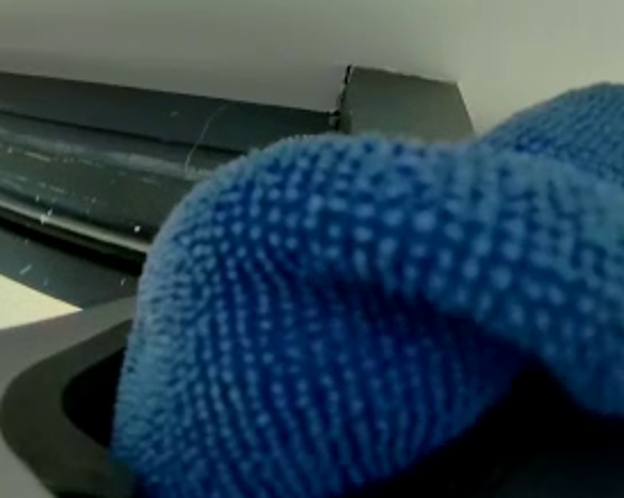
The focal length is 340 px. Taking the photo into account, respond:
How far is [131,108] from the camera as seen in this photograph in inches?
7.78

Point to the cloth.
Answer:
(442, 307)

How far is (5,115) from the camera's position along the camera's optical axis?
175mm

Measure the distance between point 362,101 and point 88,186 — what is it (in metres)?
0.150

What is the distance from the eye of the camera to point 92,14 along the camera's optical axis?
172 millimetres

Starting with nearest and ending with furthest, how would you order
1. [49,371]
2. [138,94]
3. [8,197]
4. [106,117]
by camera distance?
[49,371] < [8,197] < [106,117] < [138,94]

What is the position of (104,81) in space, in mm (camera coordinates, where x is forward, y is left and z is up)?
(226, 170, 126)

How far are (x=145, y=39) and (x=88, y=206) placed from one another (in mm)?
130

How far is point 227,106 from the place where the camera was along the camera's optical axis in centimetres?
22.7

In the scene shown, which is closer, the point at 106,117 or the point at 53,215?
the point at 53,215

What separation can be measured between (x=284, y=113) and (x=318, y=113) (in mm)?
25

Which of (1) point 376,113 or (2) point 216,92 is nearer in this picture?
(1) point 376,113

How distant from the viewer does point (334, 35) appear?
0.181m

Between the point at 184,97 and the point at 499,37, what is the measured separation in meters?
0.220

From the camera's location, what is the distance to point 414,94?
0.190 m

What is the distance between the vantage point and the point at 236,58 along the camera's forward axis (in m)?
0.201

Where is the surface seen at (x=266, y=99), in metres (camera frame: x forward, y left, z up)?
(0.230, 0.032, 0.105)

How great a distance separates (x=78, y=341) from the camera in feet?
0.239
